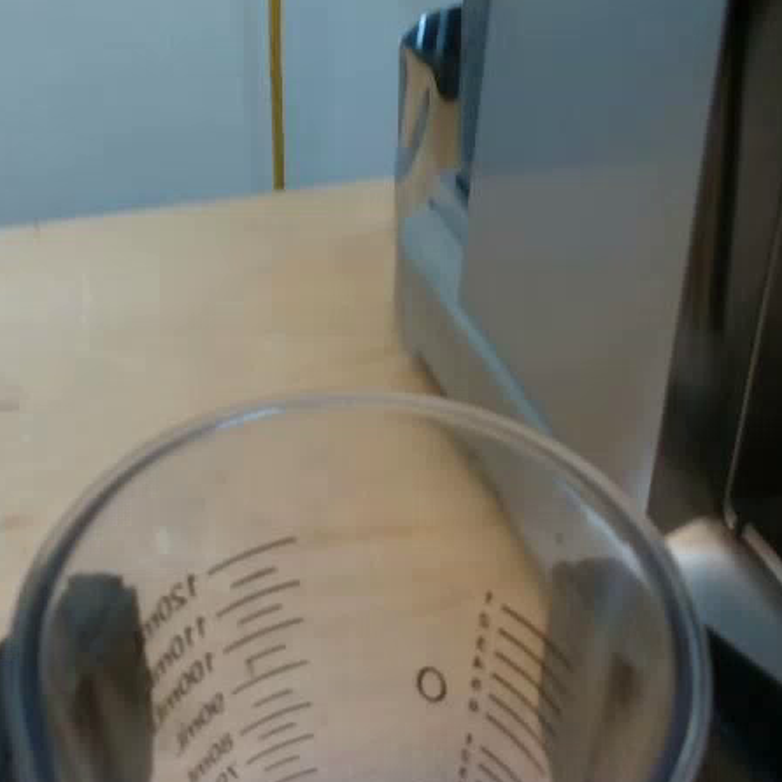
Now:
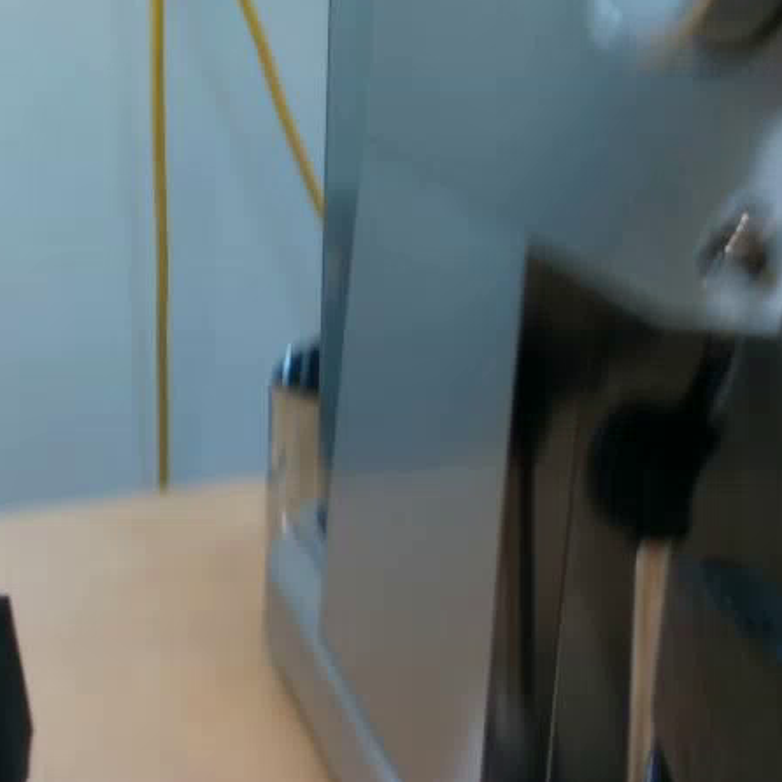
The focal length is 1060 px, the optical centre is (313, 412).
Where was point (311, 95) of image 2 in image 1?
out of view
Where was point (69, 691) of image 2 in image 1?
[190, 375]
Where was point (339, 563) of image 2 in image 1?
[487, 212]
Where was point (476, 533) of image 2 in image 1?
[678, 109]
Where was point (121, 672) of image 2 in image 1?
[243, 358]
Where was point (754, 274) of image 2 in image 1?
out of view
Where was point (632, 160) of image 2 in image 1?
out of view
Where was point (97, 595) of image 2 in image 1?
[215, 287]
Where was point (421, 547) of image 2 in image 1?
[599, 154]
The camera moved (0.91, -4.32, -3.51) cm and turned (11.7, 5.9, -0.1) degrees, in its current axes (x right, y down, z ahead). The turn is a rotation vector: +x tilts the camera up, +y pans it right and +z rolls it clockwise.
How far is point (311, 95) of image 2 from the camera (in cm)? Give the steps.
Same point in image 1: out of view, so can't triangulate
Depth by eye ~ 98.9 cm
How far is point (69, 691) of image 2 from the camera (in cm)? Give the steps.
Same point in image 1: (190, 375)
Lens distortion: small
Without the rotation = (190, 375) rotated by (-11.7, -5.9, 0.1) degrees = (75, 594)
Shift in y = 594 - 691 = -97 px
Pixels from centre = 594 - 412 = 182 px
Depth = (focal length * move down - pixels from centre * move ahead) / shift = (1060 * (-4.32) - 182 * (-3.51)) / (-97) = (-4579.2 - (-638.82)) / (-97) = -3940.38 / (-97) = 40.6 cm
